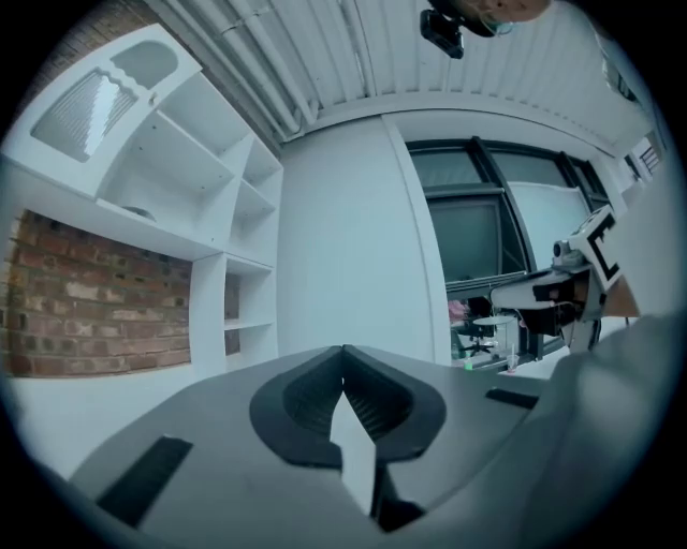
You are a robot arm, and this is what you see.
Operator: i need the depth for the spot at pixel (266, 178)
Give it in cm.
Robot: Its depth is about 85.4 cm.
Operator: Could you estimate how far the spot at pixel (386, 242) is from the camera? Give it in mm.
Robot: Approximately 934 mm.
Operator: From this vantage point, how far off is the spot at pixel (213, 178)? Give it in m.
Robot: It's roughly 0.496 m from the lens.
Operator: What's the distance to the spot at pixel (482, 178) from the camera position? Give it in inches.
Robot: That's 46.7 in.
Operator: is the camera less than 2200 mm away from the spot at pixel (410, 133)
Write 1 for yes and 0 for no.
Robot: 1
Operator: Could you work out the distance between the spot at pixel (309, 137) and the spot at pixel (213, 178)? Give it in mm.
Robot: I'd say 1240 mm.
